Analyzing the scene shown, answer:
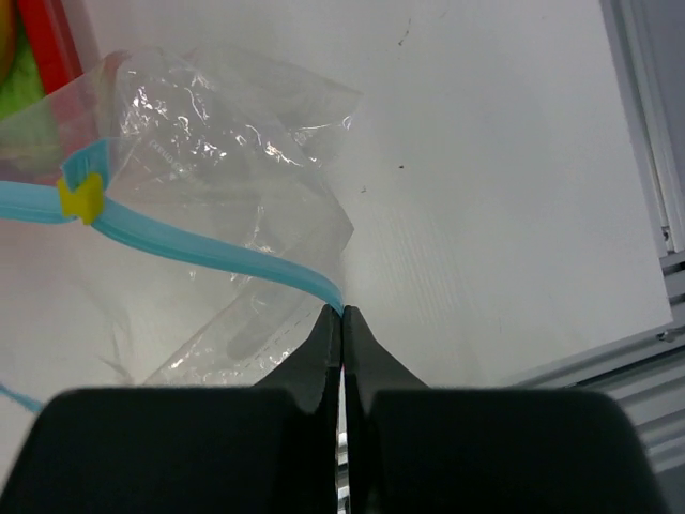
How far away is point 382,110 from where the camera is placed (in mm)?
339

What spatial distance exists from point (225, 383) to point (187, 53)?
26.0cm

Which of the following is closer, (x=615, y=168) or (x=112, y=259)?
(x=112, y=259)

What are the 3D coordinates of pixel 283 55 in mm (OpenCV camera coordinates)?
(-50, -162, 328)

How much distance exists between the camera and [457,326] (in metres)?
0.355

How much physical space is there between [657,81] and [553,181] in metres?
0.135

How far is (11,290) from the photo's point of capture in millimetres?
315

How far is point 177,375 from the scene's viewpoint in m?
0.331

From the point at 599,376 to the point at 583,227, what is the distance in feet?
0.444

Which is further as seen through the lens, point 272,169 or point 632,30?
point 632,30

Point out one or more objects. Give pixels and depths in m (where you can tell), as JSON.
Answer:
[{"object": "zip-top bag", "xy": [236, 161], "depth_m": 0.319}, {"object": "yellow slider", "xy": [84, 198]}]

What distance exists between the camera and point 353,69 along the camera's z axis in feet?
1.099

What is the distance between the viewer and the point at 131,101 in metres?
0.292

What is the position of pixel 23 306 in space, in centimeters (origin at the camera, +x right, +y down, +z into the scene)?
(-24.7, 3.5, 31.6)

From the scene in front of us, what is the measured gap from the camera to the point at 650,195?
1.229ft

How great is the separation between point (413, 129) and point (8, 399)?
38.2 centimetres

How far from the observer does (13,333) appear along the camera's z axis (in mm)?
316

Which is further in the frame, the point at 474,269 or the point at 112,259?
the point at 474,269
